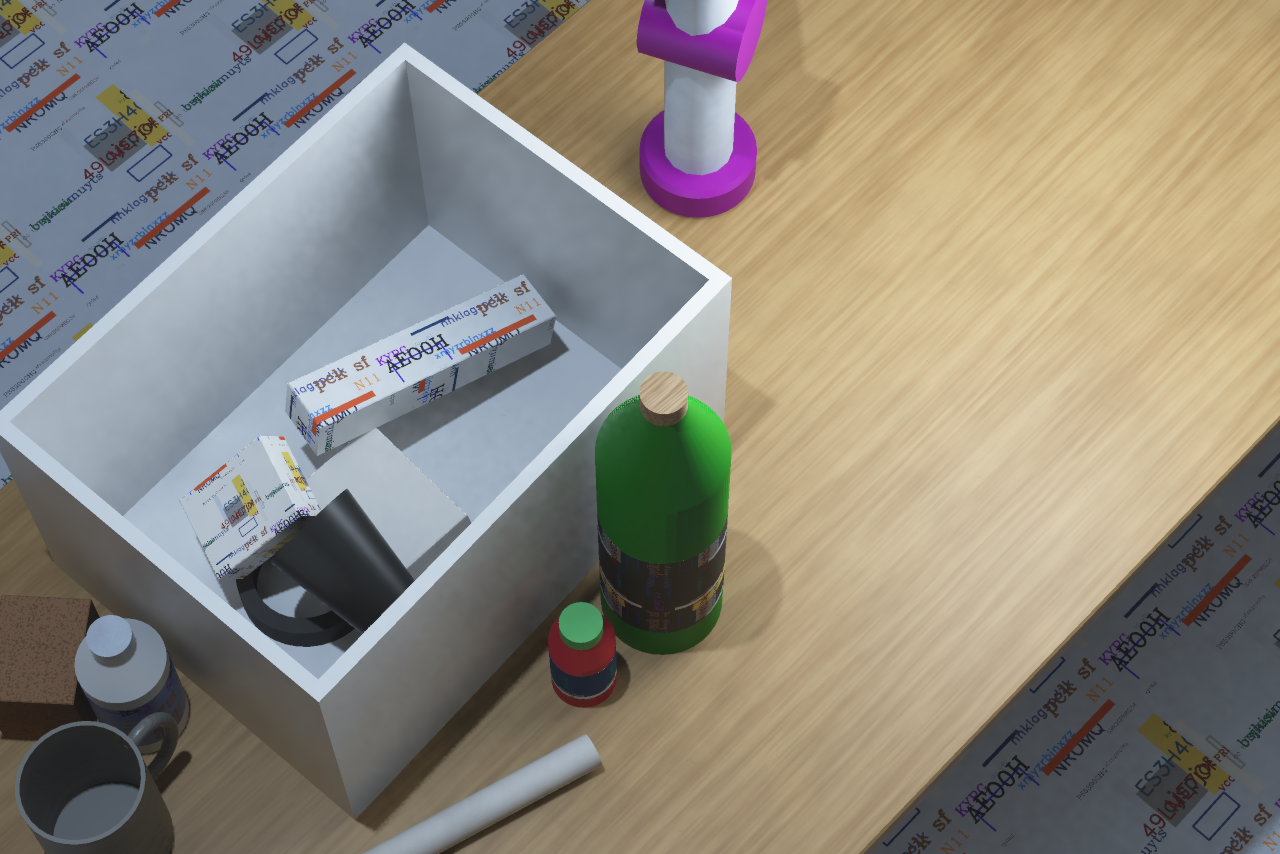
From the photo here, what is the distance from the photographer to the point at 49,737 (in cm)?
168.8

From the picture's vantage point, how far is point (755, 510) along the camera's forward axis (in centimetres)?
188.5

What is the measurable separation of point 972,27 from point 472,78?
3.532 feet

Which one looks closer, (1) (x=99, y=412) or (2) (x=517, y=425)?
(1) (x=99, y=412)

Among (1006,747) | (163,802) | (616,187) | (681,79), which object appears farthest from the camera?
(1006,747)

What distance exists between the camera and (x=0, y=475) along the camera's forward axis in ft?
9.21

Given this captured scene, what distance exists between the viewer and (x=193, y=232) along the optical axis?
2.95 metres

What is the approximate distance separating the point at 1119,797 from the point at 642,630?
0.99 metres

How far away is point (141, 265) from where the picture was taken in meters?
2.93

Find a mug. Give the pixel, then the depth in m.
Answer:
(97, 789), 1.781 m

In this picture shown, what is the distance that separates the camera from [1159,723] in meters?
2.67

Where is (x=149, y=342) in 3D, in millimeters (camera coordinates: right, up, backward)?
(-336, 58, -1756)

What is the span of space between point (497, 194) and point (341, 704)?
0.43m

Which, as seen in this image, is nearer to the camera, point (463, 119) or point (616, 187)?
point (463, 119)

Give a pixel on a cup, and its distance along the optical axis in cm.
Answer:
[345, 563], 172.5 cm

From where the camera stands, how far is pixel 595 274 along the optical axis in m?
1.84

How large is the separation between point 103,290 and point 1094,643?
46.26 inches

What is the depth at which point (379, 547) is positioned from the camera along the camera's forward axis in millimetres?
1741

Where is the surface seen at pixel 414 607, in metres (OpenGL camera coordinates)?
(-0.142, -0.114, -1.614)
